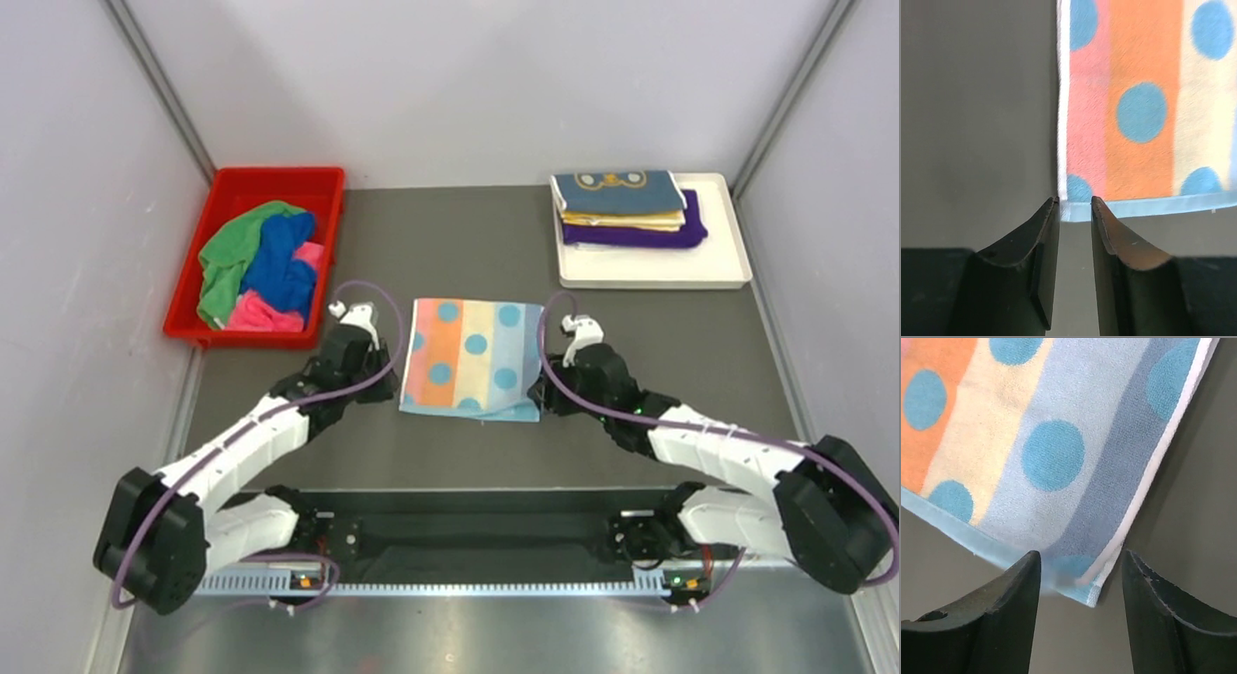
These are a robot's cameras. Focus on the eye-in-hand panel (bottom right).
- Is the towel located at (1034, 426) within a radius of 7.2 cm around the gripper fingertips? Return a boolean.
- False
